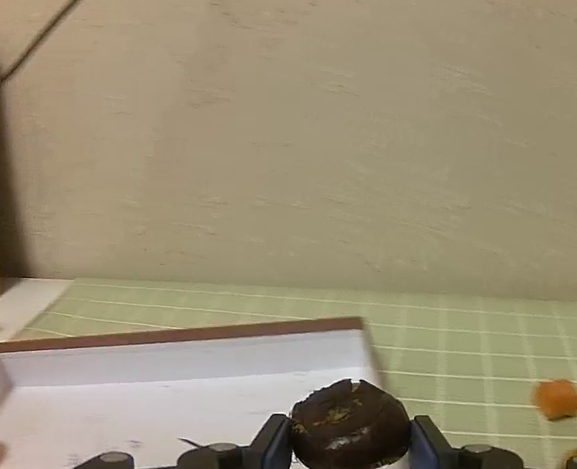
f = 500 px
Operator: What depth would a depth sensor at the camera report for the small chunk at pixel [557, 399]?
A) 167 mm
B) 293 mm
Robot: B) 293 mm
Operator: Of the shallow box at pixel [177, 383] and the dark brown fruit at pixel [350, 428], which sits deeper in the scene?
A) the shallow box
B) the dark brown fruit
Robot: A) the shallow box
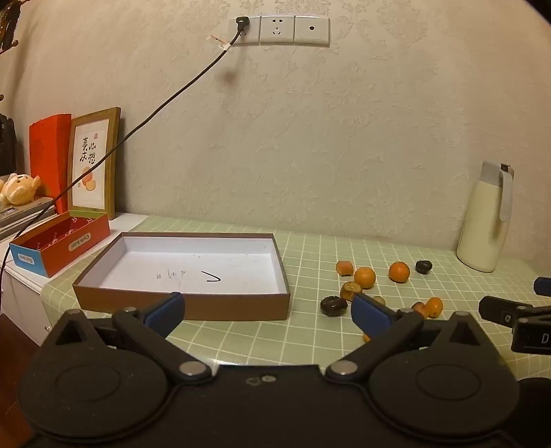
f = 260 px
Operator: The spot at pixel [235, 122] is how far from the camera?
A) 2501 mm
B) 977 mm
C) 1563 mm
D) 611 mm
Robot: D) 611 mm
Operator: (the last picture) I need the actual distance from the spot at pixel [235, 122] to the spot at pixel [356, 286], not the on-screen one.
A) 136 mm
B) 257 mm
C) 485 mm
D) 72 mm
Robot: C) 485 mm
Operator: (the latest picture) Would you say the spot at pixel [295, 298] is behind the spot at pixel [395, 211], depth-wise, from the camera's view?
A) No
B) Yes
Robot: A) No
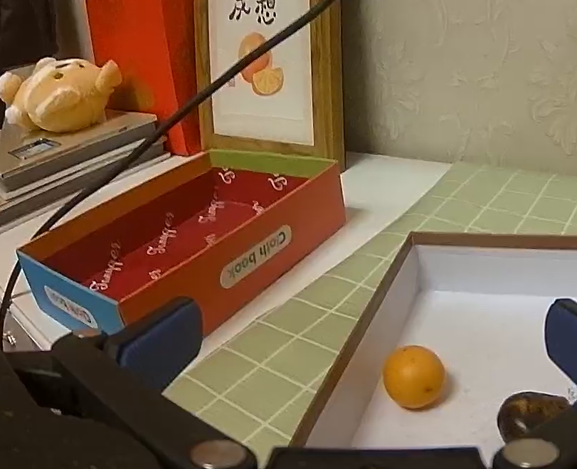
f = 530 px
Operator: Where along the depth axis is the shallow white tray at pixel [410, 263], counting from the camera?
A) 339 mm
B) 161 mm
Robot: A) 339 mm
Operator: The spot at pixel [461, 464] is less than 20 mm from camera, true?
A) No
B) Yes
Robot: A) No
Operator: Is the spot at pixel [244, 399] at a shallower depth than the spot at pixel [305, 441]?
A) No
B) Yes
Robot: A) No
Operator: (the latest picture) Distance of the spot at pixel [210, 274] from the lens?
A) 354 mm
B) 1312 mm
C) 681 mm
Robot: A) 354 mm
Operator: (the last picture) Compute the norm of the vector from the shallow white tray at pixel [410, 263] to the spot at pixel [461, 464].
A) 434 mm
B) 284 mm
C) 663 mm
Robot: B) 284 mm
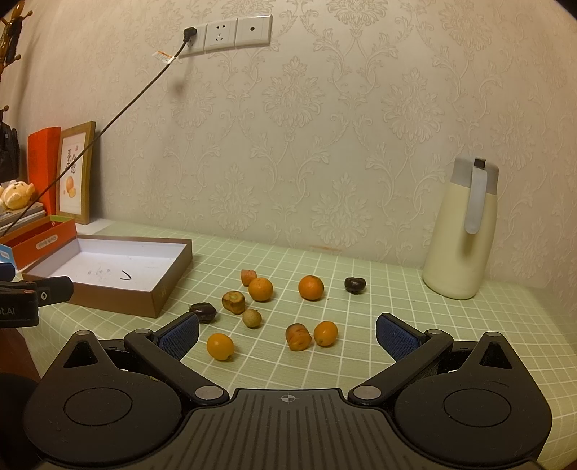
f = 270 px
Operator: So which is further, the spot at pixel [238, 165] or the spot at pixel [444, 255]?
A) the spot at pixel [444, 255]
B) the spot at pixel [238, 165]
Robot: B) the spot at pixel [238, 165]
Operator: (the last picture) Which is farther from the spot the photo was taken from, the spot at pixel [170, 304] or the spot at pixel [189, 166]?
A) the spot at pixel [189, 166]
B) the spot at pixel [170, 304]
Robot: A) the spot at pixel [189, 166]
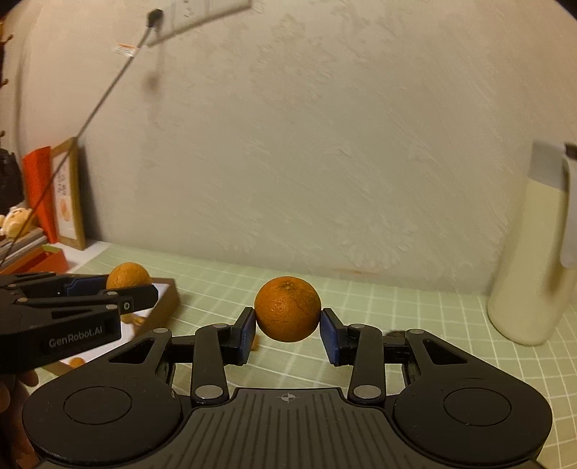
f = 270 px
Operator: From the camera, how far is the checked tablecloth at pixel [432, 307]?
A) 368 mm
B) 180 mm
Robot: A) 368 mm
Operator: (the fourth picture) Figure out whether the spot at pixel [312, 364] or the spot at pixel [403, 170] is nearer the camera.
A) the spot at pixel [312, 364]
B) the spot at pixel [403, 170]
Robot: A) the spot at pixel [312, 364]
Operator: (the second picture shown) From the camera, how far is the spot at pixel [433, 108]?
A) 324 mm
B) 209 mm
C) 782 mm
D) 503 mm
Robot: D) 503 mm
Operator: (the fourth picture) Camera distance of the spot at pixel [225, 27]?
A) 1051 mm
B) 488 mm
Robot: B) 488 mm
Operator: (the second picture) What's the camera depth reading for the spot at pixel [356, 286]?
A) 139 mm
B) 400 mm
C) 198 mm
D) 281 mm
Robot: B) 400 mm
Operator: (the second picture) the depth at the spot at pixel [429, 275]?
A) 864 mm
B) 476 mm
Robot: B) 476 mm
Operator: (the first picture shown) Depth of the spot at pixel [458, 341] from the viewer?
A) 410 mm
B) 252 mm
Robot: A) 410 mm
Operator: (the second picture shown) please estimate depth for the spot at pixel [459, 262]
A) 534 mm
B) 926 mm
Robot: A) 534 mm
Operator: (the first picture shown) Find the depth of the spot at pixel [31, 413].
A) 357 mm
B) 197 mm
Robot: A) 357 mm
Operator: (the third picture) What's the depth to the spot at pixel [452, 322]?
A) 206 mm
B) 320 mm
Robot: B) 320 mm
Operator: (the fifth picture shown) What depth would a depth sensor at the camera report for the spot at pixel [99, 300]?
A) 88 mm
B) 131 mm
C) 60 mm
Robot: B) 131 mm
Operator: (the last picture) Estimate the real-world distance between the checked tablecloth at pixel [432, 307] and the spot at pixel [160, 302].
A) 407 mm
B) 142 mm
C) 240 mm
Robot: A) 407 mm
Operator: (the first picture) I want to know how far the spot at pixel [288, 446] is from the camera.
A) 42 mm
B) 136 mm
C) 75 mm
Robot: B) 136 mm
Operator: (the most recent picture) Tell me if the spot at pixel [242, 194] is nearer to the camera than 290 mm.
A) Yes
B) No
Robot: B) No
